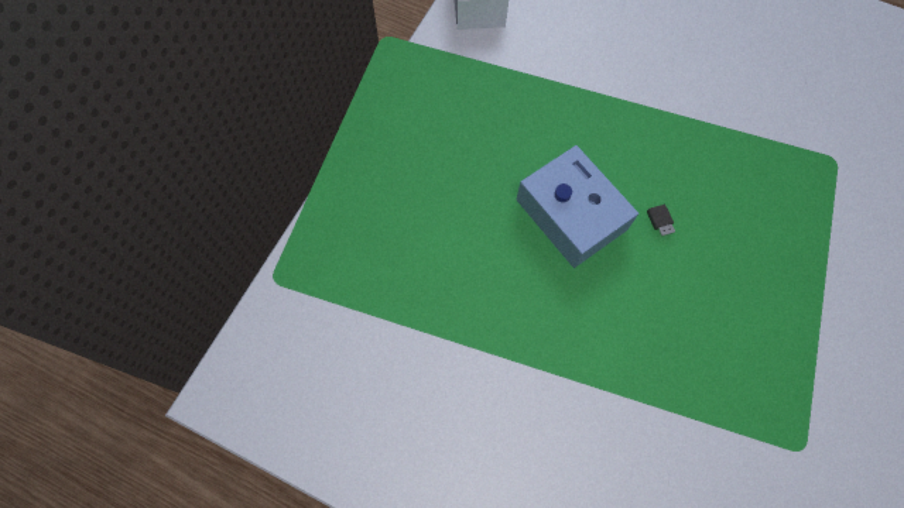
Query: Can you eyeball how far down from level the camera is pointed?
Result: about 69 deg
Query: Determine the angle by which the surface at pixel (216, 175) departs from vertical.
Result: about 0 deg
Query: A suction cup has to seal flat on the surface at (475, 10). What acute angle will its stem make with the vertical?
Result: about 90 deg
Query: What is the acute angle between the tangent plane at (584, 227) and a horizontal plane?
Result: about 0 deg
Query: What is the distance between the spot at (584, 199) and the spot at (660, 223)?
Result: about 9 centimeters
